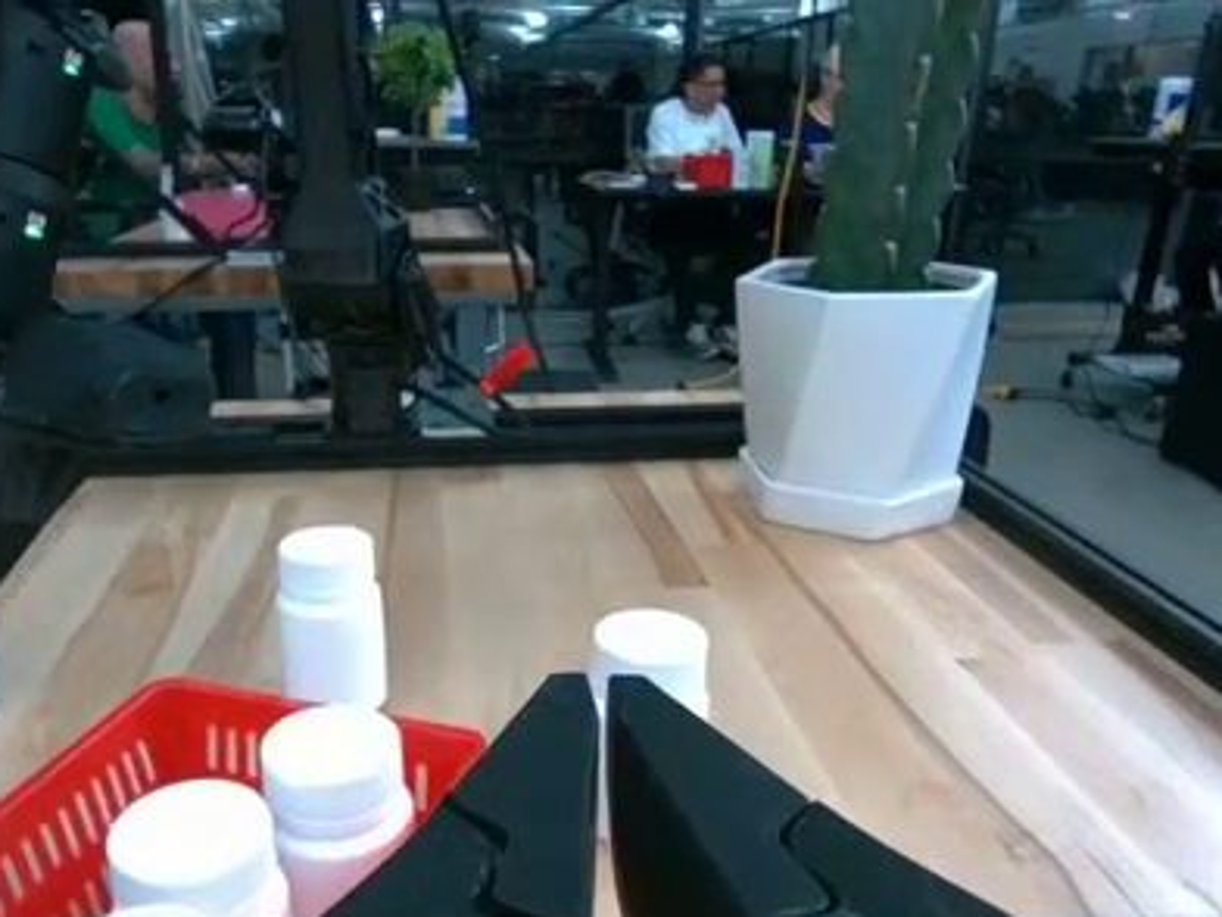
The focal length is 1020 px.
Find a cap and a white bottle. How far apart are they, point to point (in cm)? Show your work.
Cap: pixel (331, 747), depth ≈ 25.9 cm
White bottle: pixel (331, 597), depth ≈ 38.3 cm
Difference across the image ≈ 4.1 cm
Depth difference = 38.3 - 25.9 = 12.4 cm
Distance = sqrt(difference across the image^2 + depth difference^2) = sqrt(4.1^2 + 12.4^2) = 13.1 cm
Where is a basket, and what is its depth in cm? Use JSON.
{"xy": [14, 878], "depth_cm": 26.3}
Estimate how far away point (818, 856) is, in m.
0.07
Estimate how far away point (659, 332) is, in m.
4.09
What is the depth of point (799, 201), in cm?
377.7
